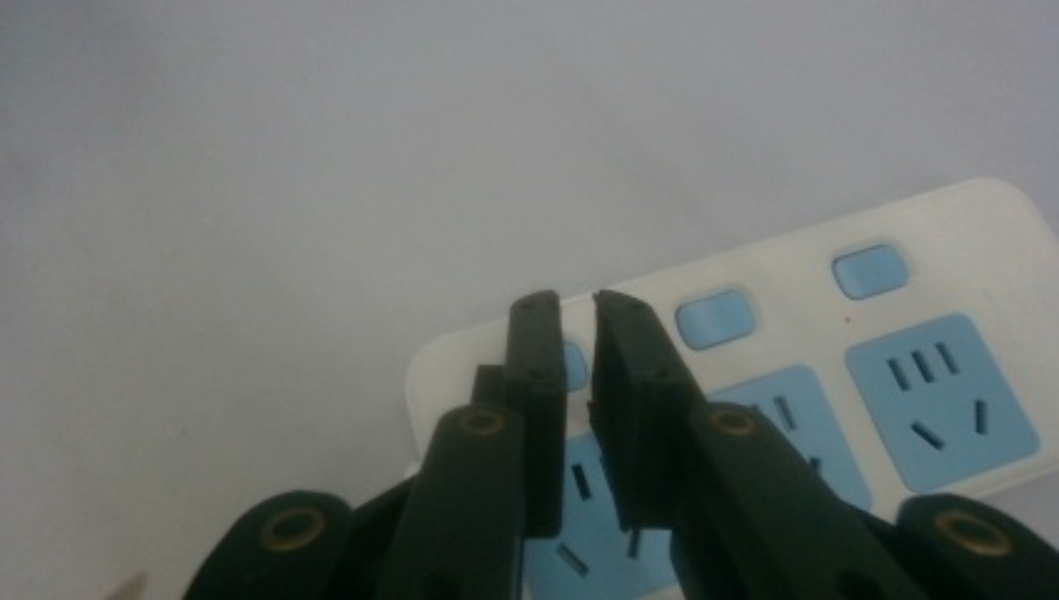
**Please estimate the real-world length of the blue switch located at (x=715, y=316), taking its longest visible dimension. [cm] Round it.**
Approx. 2 cm

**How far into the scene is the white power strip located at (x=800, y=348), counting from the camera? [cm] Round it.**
Approx. 13 cm

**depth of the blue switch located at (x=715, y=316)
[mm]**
Approx. 130 mm

